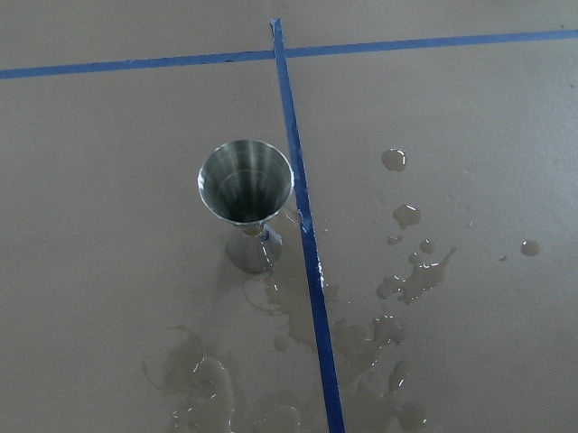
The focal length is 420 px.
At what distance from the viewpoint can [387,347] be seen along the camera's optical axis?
29.8 centimetres

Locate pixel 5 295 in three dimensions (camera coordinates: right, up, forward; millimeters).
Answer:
(-202, -55, 298)

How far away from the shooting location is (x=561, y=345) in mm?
304

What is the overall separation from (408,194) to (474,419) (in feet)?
0.55

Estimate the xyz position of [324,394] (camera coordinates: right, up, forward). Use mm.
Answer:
(24, -120, 285)

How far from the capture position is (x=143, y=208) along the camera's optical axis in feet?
1.07

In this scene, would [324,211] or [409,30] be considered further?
[409,30]

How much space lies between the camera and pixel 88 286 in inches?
11.94

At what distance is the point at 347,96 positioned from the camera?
371mm

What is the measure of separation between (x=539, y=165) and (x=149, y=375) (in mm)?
349

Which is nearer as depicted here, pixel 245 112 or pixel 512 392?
pixel 512 392

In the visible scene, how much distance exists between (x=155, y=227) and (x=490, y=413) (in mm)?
273

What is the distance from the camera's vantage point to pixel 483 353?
11.78 inches

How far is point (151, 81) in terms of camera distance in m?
0.37

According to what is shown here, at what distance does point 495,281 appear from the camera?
31.8 cm

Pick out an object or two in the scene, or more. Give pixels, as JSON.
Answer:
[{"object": "jigger", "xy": [247, 189]}]

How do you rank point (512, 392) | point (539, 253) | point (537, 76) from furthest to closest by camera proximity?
point (537, 76) → point (539, 253) → point (512, 392)

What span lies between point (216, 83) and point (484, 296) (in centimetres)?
28.0
